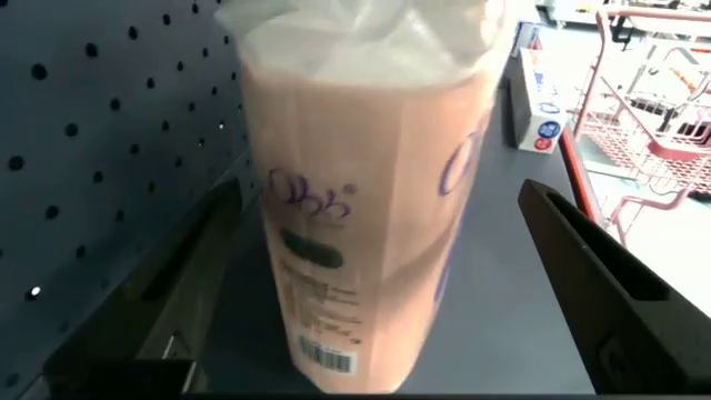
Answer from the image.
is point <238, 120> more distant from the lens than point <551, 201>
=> Yes.
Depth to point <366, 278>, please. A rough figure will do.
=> 5 in.
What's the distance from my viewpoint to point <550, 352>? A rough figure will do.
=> 9 in.
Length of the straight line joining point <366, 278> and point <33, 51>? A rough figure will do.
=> 6 in.
